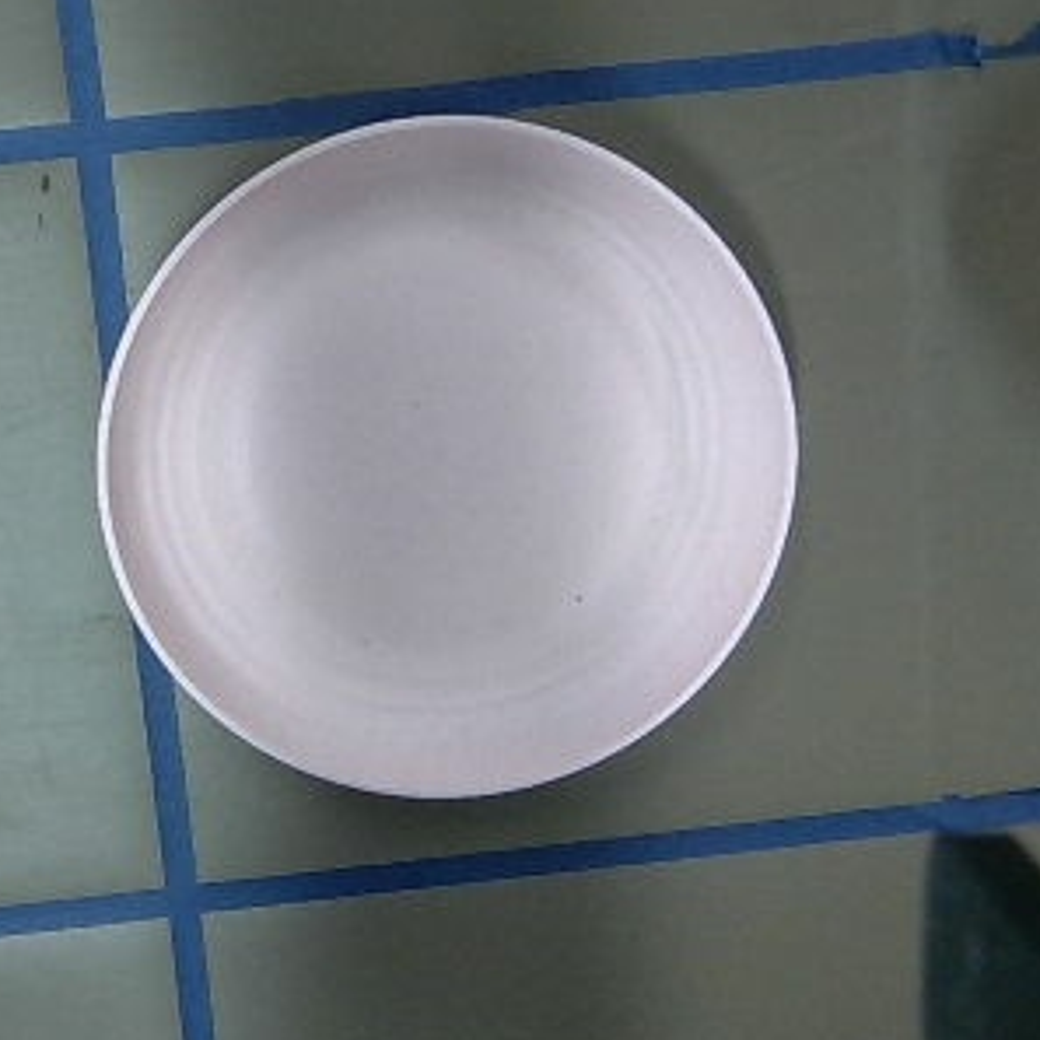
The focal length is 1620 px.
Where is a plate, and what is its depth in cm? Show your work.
Position in the image: (446, 404)
Edge pixels: (99, 456), (796, 456)
Apparent size = 796 − 99 = 697 px
True size ≈ 20.0 cm
Distance from the camera = focal length × true size / apparent size = 1620 × 20.0 / 697 = 46.5 cm
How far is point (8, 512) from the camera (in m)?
0.49
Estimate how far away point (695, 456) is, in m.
0.48
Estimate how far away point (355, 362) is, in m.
0.48
